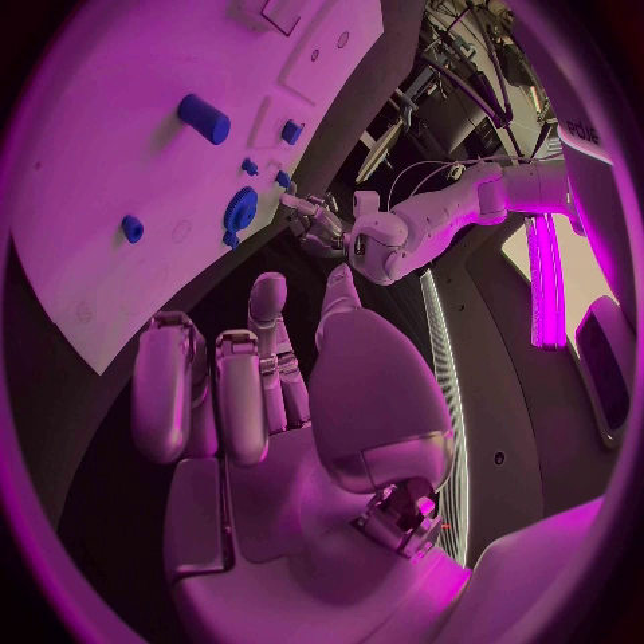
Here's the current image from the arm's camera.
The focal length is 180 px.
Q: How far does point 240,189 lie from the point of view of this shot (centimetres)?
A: 21.0
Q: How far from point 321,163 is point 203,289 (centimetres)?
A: 39.5
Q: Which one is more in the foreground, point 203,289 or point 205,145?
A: point 205,145
